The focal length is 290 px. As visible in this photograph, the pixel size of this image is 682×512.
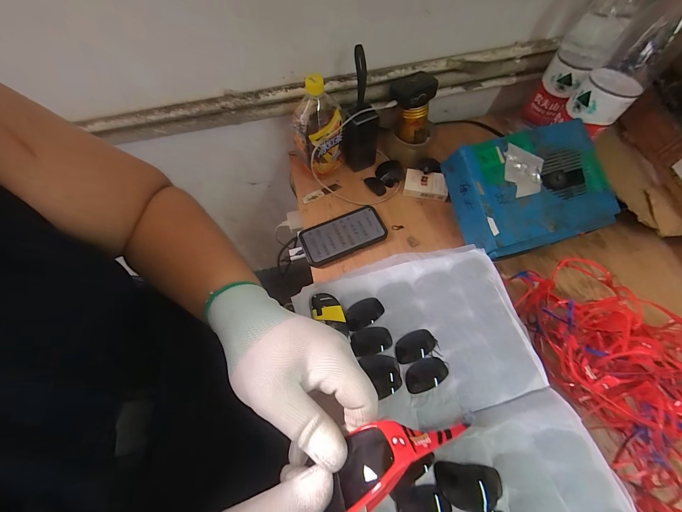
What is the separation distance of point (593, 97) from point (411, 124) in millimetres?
304

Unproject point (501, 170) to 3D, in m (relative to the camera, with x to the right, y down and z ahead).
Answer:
(0.268, -0.143, 0.477)

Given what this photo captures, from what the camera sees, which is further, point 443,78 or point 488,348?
point 443,78

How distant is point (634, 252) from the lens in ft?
1.81

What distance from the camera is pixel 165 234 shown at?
268 millimetres

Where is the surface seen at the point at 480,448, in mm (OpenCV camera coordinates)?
(154, 213, 317)

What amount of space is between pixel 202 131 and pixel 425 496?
0.68 metres

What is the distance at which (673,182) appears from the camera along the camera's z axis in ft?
1.72

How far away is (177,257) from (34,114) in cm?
13.9

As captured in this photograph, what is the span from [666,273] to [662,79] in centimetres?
34.8

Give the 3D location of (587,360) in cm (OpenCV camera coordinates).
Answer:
(30.7, 13.0, 35.6)

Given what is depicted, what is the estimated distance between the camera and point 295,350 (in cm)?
19.2

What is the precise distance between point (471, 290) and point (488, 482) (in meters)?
0.23

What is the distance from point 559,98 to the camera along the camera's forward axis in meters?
0.57

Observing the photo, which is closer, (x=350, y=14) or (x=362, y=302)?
(x=362, y=302)

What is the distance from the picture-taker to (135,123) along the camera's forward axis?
526 mm

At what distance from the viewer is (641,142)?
22.03 inches

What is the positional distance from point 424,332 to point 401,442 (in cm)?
22.5

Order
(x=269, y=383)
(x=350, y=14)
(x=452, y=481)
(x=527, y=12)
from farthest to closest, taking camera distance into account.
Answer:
(x=527, y=12), (x=350, y=14), (x=452, y=481), (x=269, y=383)

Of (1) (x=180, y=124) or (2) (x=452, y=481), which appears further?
(1) (x=180, y=124)

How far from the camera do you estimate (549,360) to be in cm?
46.9

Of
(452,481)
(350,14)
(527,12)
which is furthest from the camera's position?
(527,12)

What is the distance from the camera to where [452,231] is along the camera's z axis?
22.80 inches
